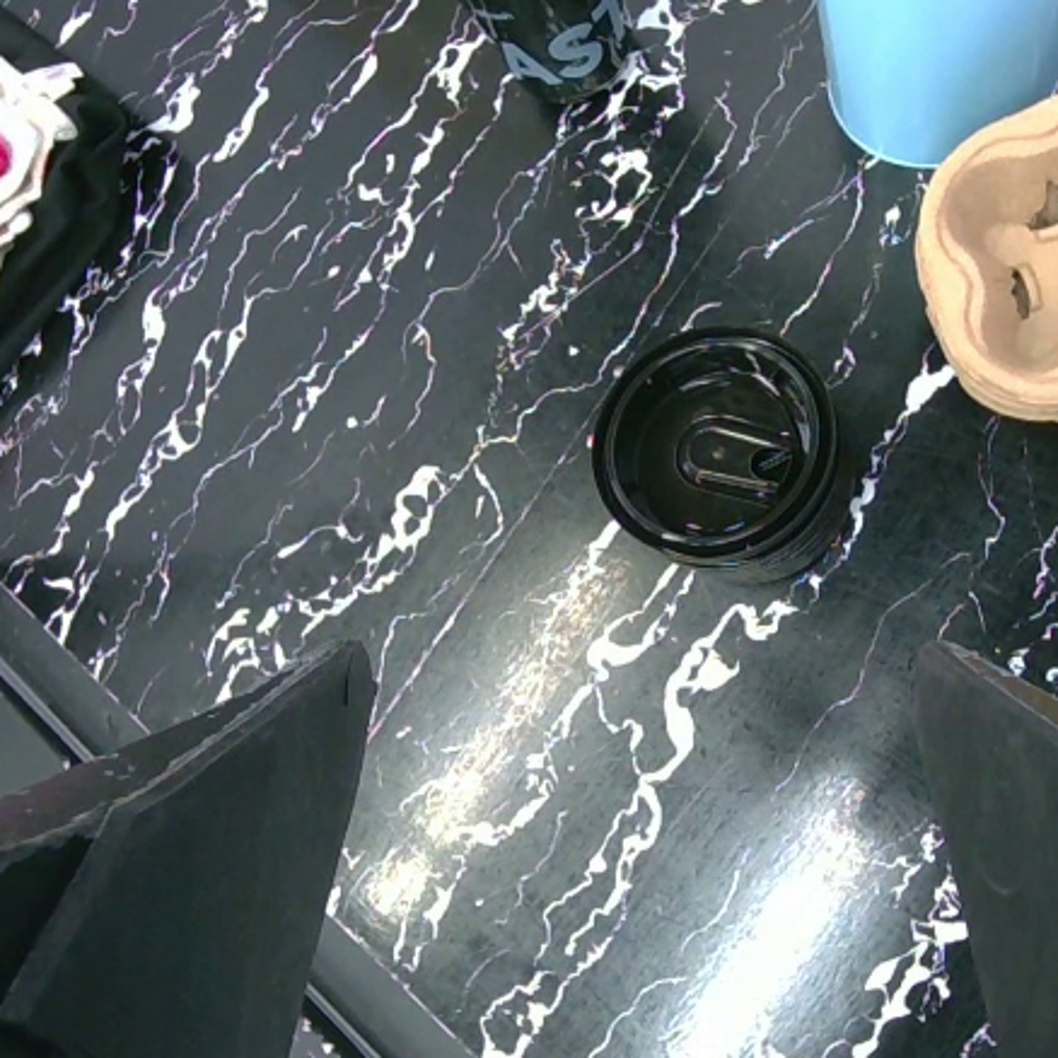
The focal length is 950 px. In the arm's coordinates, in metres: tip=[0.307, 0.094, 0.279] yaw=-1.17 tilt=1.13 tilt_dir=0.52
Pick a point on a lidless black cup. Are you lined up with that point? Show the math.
Lidless black cup: pixel (718, 457)
Spot straight below the gripper: (811, 733)
Offset right in the picture ≈ -0.022 m
Offset up in the picture ≈ 0.099 m
Picture right, in the arm's axes = (cos(yaw), sin(yaw)) = (cos(-1.17), sin(-1.17)) = (0.390, -0.921)
Picture up, in the arm's axes = (-sin(yaw), cos(yaw)) = (0.921, 0.390)
Move = offset right * picture right + offset up * picture up = -0.022 * (0.390, -0.921) + 0.099 * (0.921, 0.390) = (0.083, 0.059) m
New position = tip + move = (0.307, 0.094) + (0.083, 0.059) = (0.390, 0.153) m
Length of the move = sqrt(0.083^2 + 0.059^2) = 0.102 m
Lined up (within 0.02 m)? 0.102 >= 0.02, so no
